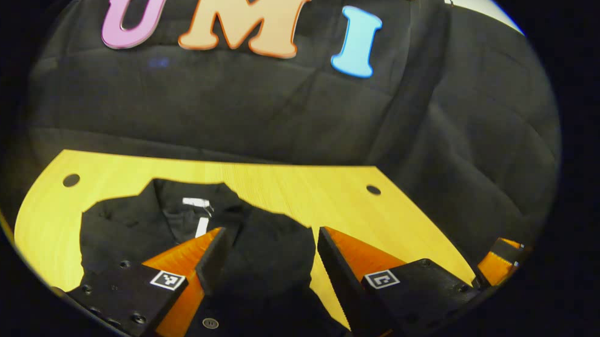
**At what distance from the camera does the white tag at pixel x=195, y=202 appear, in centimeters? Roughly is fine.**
30 centimeters

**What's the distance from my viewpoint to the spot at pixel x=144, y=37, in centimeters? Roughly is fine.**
27 centimeters

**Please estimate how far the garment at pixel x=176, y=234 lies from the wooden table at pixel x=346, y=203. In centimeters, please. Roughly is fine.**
36 centimeters

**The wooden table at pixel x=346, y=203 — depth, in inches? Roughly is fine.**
18 inches

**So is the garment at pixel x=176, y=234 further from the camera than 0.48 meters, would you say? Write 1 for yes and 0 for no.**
0

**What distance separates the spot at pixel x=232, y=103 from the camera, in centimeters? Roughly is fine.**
47 centimeters

